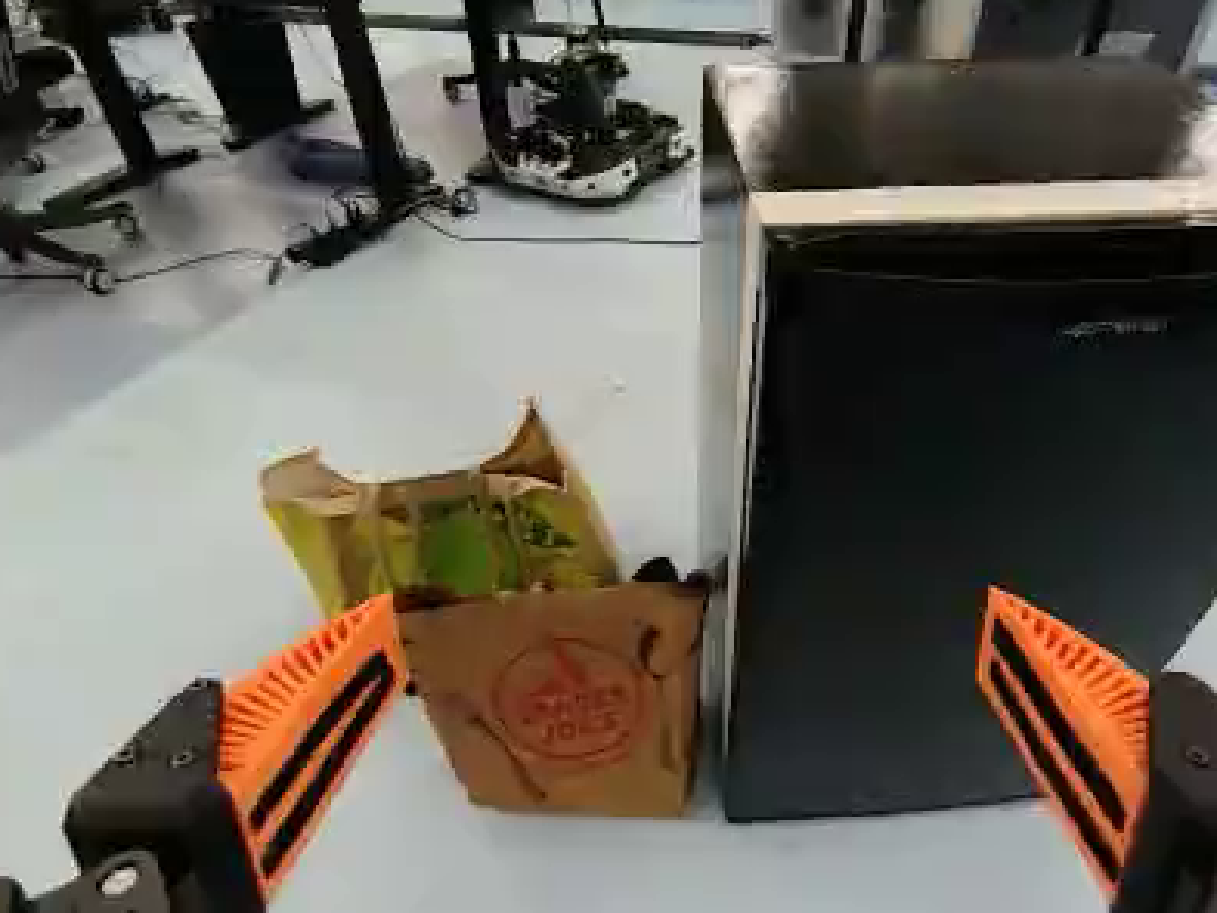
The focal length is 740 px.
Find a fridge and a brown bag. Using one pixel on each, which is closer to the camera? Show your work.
Fridge: at (1054, 512), depth ≈ 59.5 cm
Brown bag: at (487, 747), depth ≈ 89.6 cm
Depths: 59.5 < 89.6
Answer: fridge
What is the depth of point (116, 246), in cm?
227.3
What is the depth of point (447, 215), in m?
2.398
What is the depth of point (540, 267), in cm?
211.2
